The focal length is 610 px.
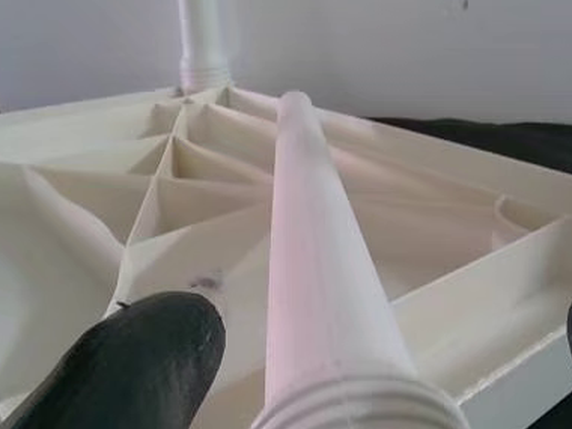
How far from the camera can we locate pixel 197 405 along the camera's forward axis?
91 mm

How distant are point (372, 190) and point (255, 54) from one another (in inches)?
12.54

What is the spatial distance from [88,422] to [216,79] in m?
0.587

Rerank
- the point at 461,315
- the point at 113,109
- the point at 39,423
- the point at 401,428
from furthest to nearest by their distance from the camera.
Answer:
1. the point at 113,109
2. the point at 461,315
3. the point at 401,428
4. the point at 39,423

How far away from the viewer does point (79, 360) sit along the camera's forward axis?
0.073 m

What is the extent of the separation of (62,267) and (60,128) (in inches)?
9.33

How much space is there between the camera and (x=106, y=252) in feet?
1.003

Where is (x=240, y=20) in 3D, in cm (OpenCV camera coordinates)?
(-4.6, -19.9, 64.5)

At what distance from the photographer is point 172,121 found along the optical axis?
56.4cm

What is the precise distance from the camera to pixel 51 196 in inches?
15.17

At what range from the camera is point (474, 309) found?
0.263 metres

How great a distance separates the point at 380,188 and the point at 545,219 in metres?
0.113

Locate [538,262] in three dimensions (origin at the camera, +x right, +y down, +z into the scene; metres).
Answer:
(0.123, 0.023, 0.284)

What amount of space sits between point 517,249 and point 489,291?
0.024 metres

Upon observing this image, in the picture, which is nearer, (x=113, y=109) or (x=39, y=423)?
(x=39, y=423)

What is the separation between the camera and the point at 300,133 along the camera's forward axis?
355 millimetres

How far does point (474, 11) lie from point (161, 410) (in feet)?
1.935

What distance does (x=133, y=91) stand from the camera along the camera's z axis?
2.271 ft

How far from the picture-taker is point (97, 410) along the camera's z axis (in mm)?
67

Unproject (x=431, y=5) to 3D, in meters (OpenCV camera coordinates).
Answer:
(0.143, -0.205, 0.594)

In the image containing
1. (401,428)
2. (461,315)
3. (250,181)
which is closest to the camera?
(401,428)

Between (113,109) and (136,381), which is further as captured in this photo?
(113,109)

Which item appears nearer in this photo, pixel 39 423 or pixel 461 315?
pixel 39 423
